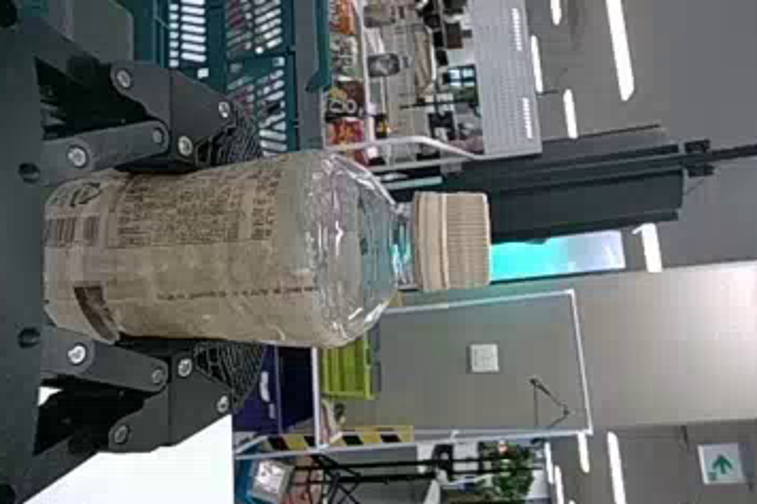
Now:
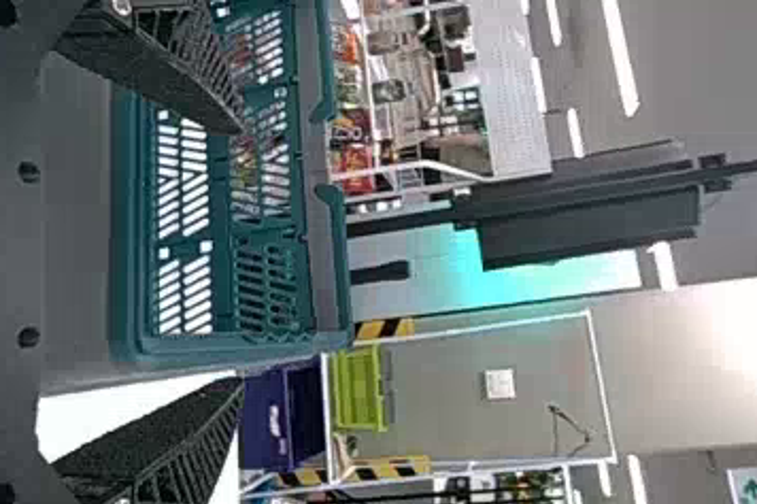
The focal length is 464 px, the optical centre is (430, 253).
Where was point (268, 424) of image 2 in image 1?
[259, 390]
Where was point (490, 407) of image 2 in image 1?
[474, 379]
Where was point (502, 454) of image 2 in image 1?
[484, 424]
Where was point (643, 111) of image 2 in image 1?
[638, 96]
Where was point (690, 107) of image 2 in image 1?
[684, 92]
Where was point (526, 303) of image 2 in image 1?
[514, 280]
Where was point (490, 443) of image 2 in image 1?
[472, 414]
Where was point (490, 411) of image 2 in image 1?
[473, 383]
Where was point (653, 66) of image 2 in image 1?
[651, 50]
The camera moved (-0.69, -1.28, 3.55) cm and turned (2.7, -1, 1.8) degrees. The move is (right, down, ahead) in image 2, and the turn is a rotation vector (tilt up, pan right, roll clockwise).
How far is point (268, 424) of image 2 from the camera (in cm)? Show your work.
Match in image 1: (259, 390)
Lens distortion: small
With the camera's turn undone = (259, 390) rotated by (-2.7, 1, -1.8) degrees = (270, 418)
Shift in y = 418 - 424 = -6 px, too small to triangulate
Depth by eye: about 165.5 cm
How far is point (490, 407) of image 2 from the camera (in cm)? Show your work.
Match in image 1: (474, 379)
Lens distortion: small
With the camera's turn undone = (474, 379) rotated by (-2.7, 1, -1.8) degrees = (487, 401)
Shift in y = 401 - 407 = -6 px, too small to triangulate
Depth by eye: about 208.7 cm
